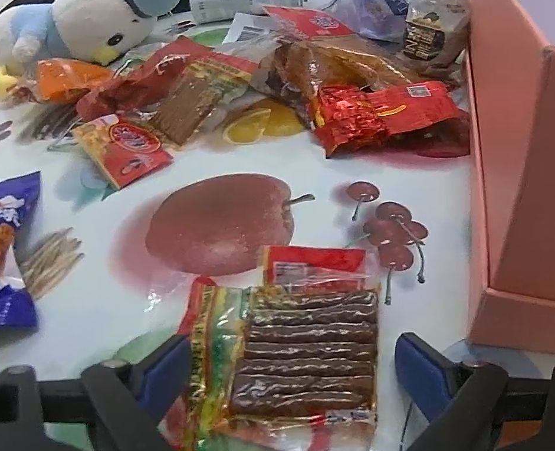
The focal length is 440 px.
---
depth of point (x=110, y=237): 24.0 cm
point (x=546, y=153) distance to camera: 10.1 cm
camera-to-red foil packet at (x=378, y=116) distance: 27.5 cm
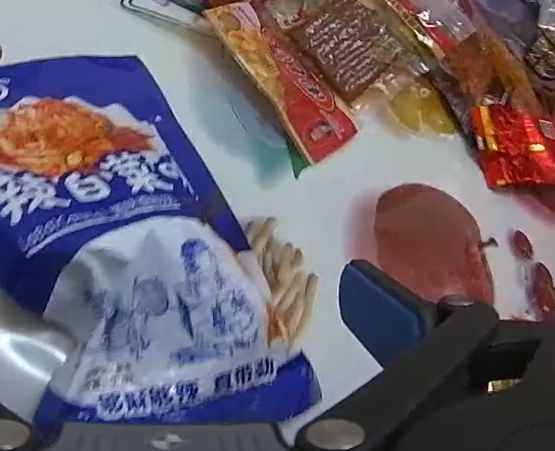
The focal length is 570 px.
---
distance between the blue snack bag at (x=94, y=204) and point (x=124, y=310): 3.6 cm
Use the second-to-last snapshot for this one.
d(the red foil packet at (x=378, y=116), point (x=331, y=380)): 19.1 cm
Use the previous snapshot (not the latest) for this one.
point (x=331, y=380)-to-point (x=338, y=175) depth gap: 12.2 cm
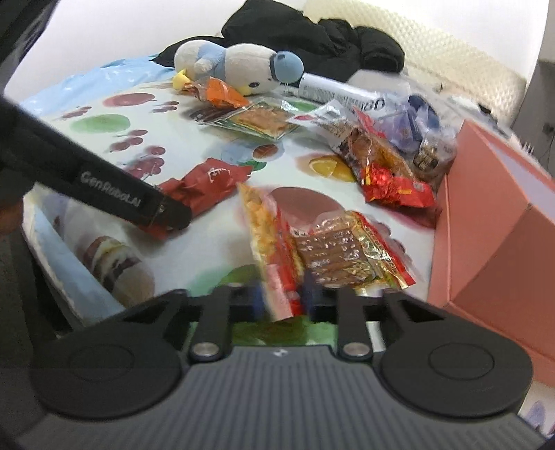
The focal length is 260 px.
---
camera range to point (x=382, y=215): 26.5 cm
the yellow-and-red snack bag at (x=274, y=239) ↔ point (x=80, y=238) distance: 15.7 cm
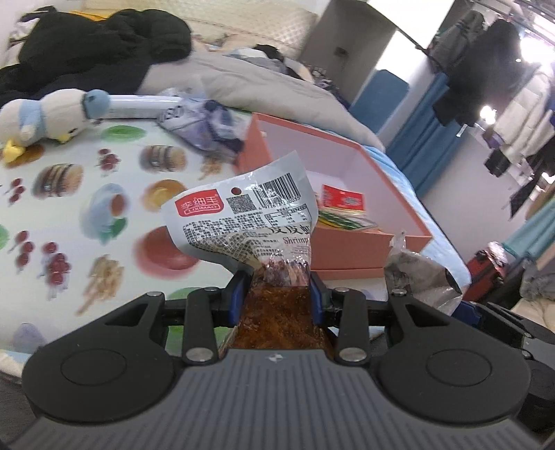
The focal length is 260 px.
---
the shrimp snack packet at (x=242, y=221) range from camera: 15.7 cm
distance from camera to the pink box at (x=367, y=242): 36.5 cm
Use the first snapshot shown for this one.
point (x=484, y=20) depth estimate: 20.7 cm
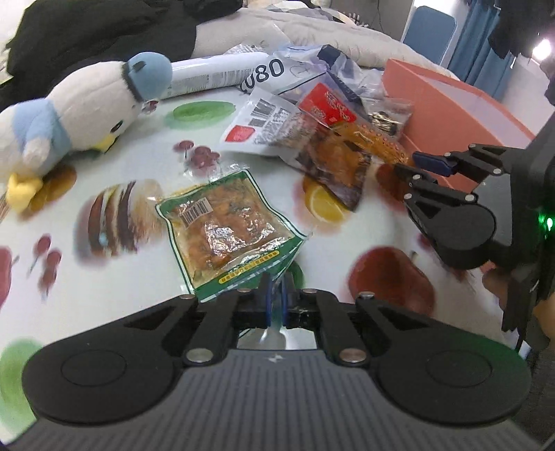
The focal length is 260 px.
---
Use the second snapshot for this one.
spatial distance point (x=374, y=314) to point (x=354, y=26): 23.6 cm
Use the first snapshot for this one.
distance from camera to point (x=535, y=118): 9.7 cm
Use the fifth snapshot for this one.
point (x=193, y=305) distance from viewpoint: 8.9 cm
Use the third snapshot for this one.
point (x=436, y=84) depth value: 142.3 cm
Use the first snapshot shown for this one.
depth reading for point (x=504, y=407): 7.9 cm
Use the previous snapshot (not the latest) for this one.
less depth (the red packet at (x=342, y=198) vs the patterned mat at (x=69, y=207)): The patterned mat
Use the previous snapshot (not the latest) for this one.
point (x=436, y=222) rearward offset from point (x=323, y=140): 153.6 cm
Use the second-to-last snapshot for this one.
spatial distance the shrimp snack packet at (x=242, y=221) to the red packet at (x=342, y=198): 41.6 cm
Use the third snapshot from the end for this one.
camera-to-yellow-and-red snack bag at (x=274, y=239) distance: 14.3 cm
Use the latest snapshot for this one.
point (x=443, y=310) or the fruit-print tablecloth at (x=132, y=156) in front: Point (x=443, y=310)
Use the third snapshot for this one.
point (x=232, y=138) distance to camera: 33.0 cm
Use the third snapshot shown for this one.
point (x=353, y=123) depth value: 33.6 cm
